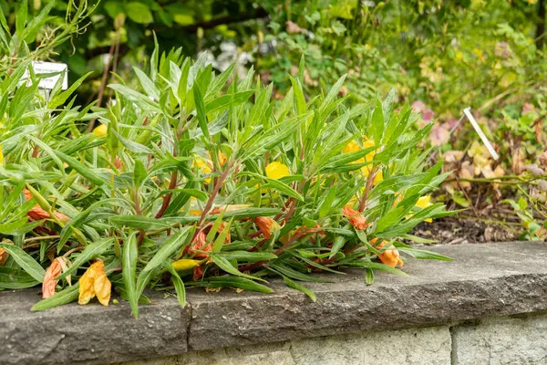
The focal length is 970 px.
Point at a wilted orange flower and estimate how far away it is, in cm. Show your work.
Position in the image: (95, 285)
Edges: (88, 302), (98, 260)
Apparent size = √((98 − 88)² + (302 − 260)²) = 43 px
Actual size ≈ 4.5 cm
Distance from the camera = focal length × actual size / apparent size = 970 × 4.5 / 43 = 101.5 cm
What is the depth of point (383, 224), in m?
1.14
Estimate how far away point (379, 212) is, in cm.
117.0
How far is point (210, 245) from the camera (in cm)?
106.9
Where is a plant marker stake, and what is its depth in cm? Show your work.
Position in the image: (480, 133)
Edges: (465, 109), (497, 160)
Apparent size = √((497 − 465)² + (160 − 109)²) = 60 px
Actual size ≈ 9.3 cm
Distance from the camera = focal length × actual size / apparent size = 970 × 9.3 / 60 = 150.3 cm
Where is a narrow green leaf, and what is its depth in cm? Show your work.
Position in the image: (232, 284)
Edges: (188, 283), (273, 290)
Apparent size = √((273 − 188)² + (290 − 283)²) = 85 px
Actual size ≈ 9.4 cm
Distance from the camera = focal length × actual size / apparent size = 970 × 9.4 / 85 = 107.3 cm
